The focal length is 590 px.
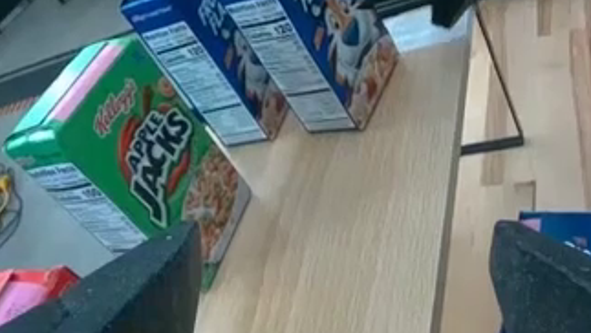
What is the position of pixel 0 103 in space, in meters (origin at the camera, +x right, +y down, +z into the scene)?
(-1.868, -0.401, 3.726)

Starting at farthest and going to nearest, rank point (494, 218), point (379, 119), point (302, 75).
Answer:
1. point (494, 218)
2. point (379, 119)
3. point (302, 75)

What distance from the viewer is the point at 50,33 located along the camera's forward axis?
431.9 centimetres

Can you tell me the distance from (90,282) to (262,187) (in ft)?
0.918

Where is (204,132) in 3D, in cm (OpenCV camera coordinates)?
(-5.1, -1.9, 32.9)

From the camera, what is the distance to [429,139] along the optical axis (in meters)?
0.319

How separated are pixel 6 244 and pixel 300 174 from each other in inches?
104.57

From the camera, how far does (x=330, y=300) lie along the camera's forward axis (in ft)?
0.910

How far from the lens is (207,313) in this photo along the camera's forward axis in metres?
0.309

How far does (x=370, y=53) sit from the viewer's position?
1.166ft

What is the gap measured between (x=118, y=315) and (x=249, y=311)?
0.763 ft

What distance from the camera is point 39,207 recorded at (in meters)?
2.731

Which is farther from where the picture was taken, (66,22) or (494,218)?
(66,22)

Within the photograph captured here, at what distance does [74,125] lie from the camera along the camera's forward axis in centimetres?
26.1

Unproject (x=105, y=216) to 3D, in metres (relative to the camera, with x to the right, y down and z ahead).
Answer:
(-0.092, 0.024, 0.287)

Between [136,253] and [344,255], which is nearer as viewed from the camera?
[136,253]

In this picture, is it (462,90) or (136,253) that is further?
(462,90)

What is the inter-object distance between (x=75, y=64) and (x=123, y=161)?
55mm

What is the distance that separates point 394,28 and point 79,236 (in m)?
2.221

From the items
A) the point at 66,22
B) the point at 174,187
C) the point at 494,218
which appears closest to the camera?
the point at 174,187

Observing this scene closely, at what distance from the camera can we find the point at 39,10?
496.4 centimetres

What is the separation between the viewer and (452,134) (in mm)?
313

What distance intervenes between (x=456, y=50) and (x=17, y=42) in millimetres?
4872
